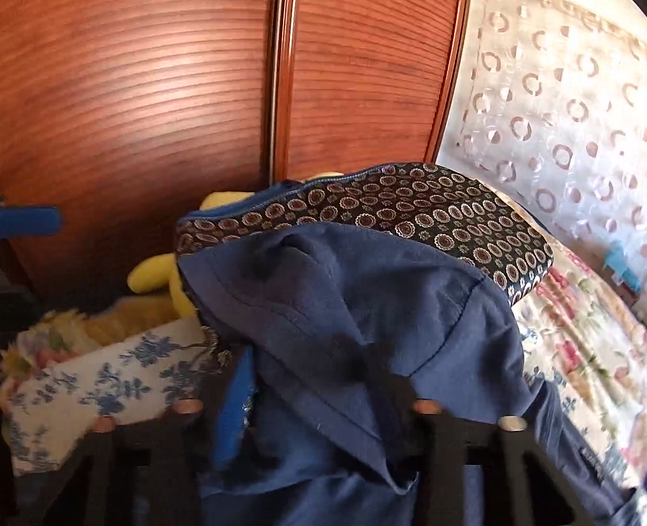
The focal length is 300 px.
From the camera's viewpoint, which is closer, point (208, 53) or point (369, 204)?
point (369, 204)

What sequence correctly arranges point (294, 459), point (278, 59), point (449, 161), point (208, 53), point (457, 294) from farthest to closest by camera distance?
point (449, 161) > point (278, 59) > point (208, 53) > point (457, 294) > point (294, 459)

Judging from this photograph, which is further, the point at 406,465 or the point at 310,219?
the point at 310,219

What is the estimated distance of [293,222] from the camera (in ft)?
0.75

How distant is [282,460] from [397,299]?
0.10 metres

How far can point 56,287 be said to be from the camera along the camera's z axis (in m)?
0.50

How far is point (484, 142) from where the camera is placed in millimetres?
1659

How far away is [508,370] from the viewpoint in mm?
162

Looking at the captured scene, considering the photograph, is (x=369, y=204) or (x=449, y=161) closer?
(x=369, y=204)

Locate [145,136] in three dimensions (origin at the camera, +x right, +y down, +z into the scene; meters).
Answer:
(-0.350, -0.260, 0.486)

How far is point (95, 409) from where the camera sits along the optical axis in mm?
146

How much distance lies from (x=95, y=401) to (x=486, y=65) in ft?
7.23

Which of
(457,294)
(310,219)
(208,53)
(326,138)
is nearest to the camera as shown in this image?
(457,294)

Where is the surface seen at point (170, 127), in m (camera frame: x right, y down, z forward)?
(-0.305, -0.281, 0.509)

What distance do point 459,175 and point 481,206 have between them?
0.180 ft

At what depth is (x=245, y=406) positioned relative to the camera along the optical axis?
0.08m

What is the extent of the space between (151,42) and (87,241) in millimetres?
441

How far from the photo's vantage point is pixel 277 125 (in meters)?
0.63

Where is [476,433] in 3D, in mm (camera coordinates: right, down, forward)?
(43, 46, 64)

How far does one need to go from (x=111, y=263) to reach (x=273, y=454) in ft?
2.24

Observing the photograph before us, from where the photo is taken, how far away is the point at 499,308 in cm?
17.1

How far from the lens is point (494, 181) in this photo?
1.70 meters

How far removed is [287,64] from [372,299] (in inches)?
23.71
